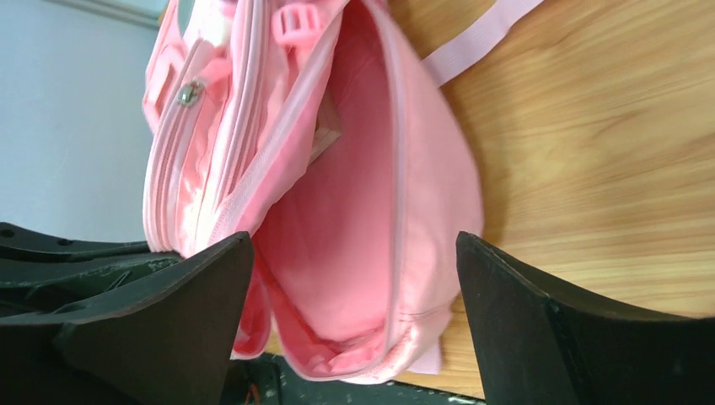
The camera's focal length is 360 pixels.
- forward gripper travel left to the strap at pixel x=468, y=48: 19 cm
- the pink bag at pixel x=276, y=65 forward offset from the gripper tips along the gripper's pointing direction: 12 cm
